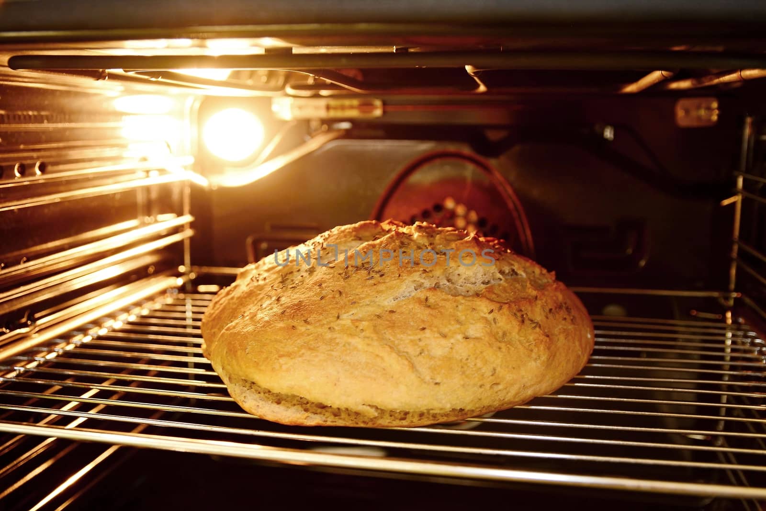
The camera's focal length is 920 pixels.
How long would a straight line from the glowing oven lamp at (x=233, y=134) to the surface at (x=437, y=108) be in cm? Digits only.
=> 19.2
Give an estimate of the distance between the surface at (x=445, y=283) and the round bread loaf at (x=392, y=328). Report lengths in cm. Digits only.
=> 6.1
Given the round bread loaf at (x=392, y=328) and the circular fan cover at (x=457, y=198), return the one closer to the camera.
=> round bread loaf
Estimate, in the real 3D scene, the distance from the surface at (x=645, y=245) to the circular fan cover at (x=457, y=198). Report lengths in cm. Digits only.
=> 16.8
